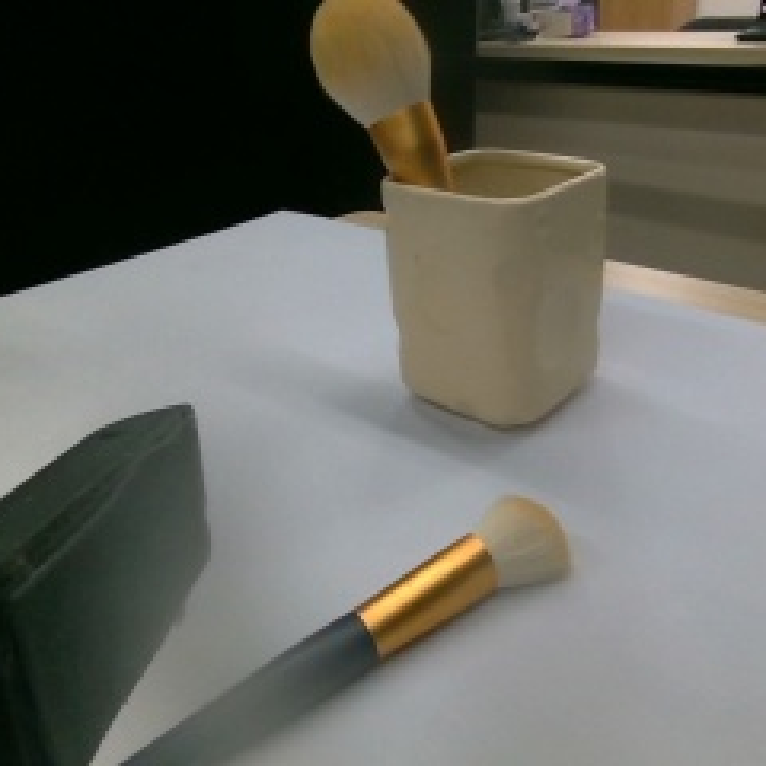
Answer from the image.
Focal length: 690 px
- Standing equally far from each, which of the gold ferrule @ (x=451, y=582) or the cup @ (x=499, y=240) would call for the shorter focal length to fill the shot?
= the cup
- If paint floods the photo upward from the bottom, does the makeup brush @ (x=368, y=43) stay clear of it longer than the cup @ (x=499, y=240)?
= yes
- Would cropping away the right half of the photo leave the cup @ (x=499, y=240) in it?
= no
- In the camera's image, would moving the makeup brush @ (x=368, y=43) straight to the left head it toward the cup @ (x=499, y=240)?
= no
